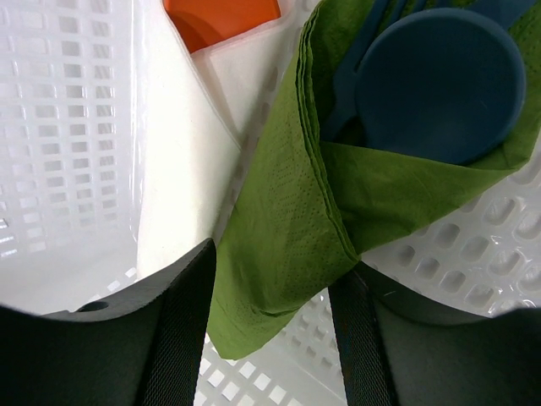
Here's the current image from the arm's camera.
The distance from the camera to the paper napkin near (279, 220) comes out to 117 mm.
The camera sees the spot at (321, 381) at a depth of 201 mm.
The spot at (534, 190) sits 113 mm from the camera.
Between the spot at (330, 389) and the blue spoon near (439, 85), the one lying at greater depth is the spot at (330, 389).
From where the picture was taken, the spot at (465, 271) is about 135 mm away.
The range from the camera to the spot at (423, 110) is 103 mm.
